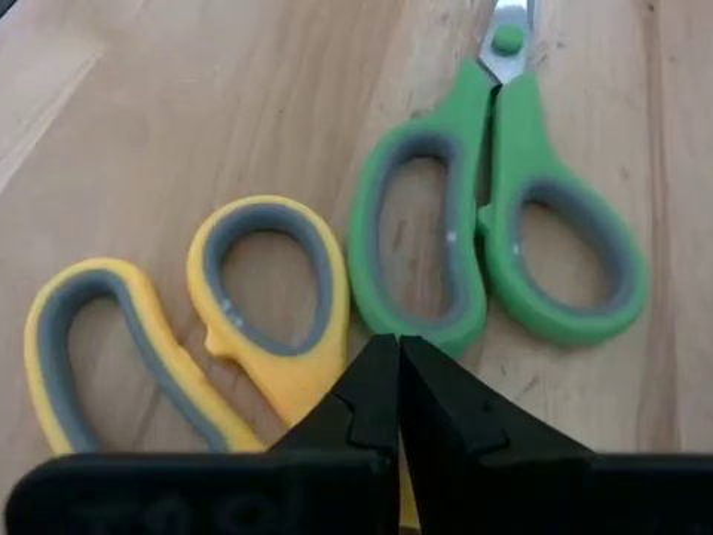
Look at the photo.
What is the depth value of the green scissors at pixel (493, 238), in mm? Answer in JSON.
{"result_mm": 118}

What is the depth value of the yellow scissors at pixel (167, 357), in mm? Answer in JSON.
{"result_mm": 99}

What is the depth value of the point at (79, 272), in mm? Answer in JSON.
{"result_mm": 108}

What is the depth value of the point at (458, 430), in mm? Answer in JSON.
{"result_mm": 64}

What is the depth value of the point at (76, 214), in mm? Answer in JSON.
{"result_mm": 123}

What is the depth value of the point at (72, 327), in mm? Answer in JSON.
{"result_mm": 109}

